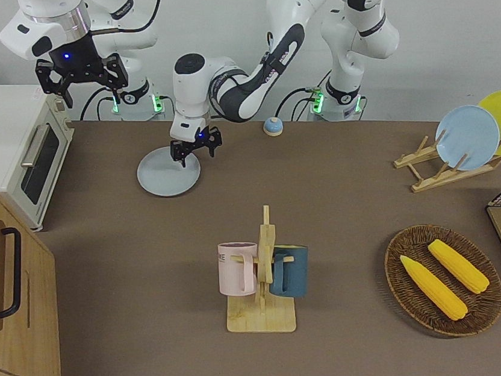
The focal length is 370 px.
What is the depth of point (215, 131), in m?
1.049
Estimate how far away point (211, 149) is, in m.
1.095
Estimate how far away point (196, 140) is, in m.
0.993
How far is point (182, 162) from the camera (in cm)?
107.8
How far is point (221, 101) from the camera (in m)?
0.857
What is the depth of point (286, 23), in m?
0.808
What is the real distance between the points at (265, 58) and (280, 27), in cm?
7.3
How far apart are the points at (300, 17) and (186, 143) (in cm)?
43.1
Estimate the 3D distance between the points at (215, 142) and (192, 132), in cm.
18.0
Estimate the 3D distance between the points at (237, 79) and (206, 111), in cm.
12.5
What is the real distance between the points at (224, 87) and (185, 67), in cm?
9.6
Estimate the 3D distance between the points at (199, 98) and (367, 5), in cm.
45.2
